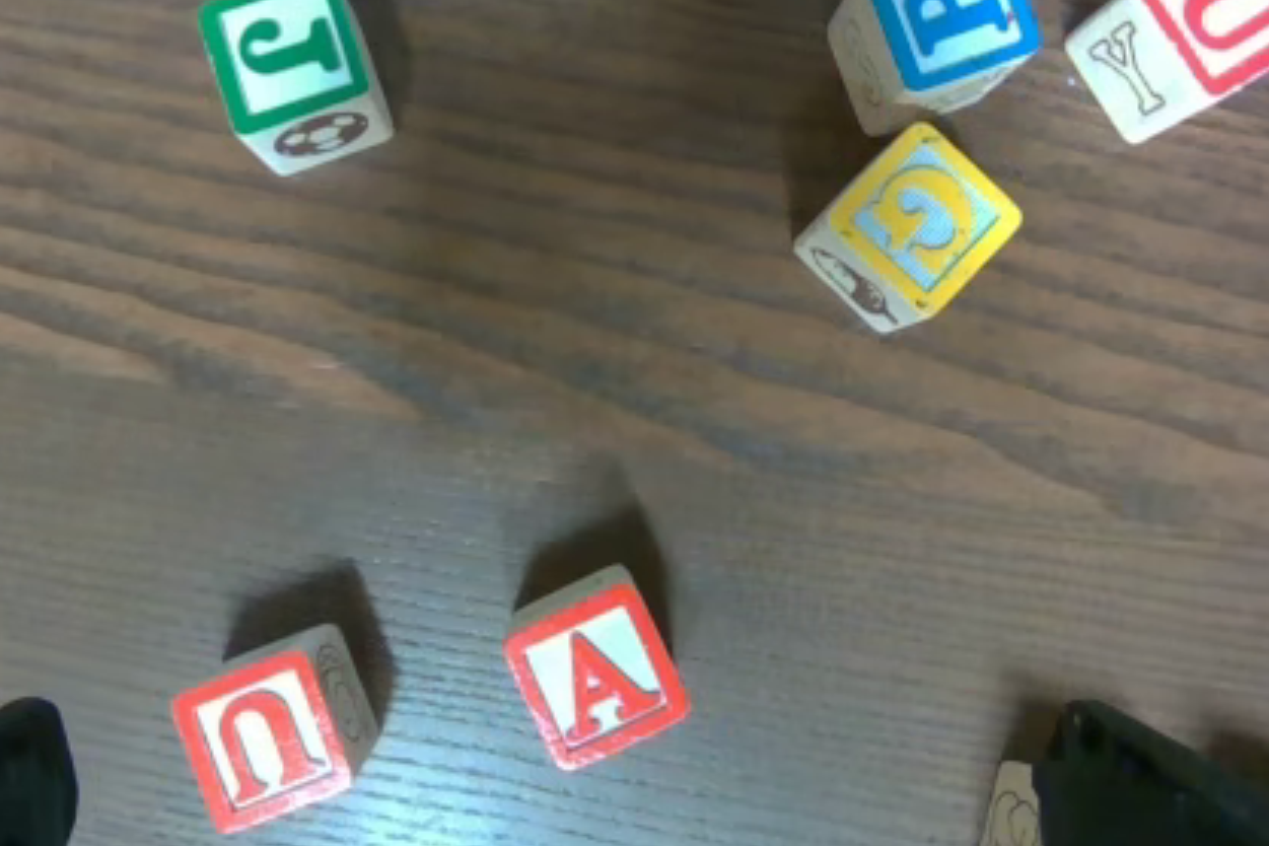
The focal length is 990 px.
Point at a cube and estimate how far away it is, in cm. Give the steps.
Pixel: (588, 680)
Edges: (558, 595), (629, 747)
Size in pixels = sqrt((629 - 558)^2 + (747 - 595)^2) = 168 px
Physical size ≈ 3.3 cm
Distance = focal length * physical size / size in pixels = 990 * 3.3 / 168 = 19.4 cm
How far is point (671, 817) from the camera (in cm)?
22.7
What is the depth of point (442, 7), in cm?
23.4
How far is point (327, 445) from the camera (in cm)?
23.1
